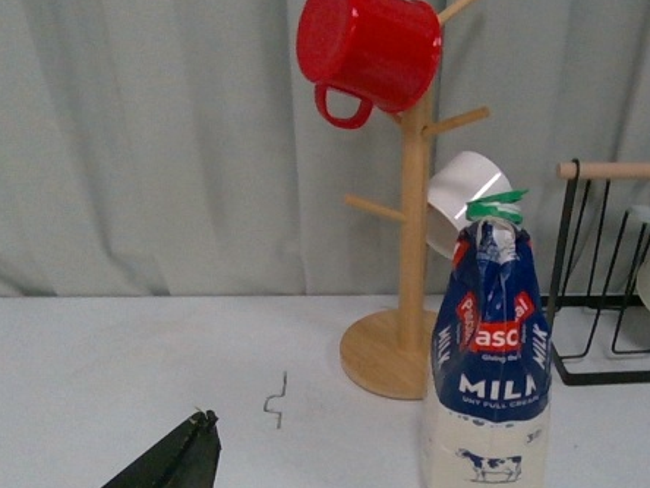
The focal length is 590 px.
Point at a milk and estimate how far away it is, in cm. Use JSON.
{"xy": [491, 375], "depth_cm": 30.2}
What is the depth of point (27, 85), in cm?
47.0
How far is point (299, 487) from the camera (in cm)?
40.9
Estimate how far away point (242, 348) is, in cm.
54.4
